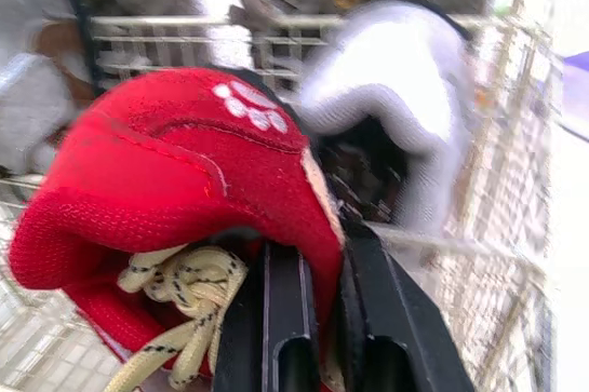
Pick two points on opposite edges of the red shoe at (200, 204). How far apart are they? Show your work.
Real size ≈ 6.0 cm
Opposite edges: (15, 235), (324, 185)
Size in the image = √((324 - 15)² + (235 - 185)²) = 313 px
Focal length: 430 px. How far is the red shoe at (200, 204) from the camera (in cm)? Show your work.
Distance = focal length × real size / size in the image = 430 × 6.0 / 313 = 8.2 cm
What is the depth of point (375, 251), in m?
0.080
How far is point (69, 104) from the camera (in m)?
0.181
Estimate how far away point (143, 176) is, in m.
0.075
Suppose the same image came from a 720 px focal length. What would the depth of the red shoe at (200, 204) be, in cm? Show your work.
Distance = focal length × real size / size in the image = 720 × 6.0 / 313 = 13.8 cm
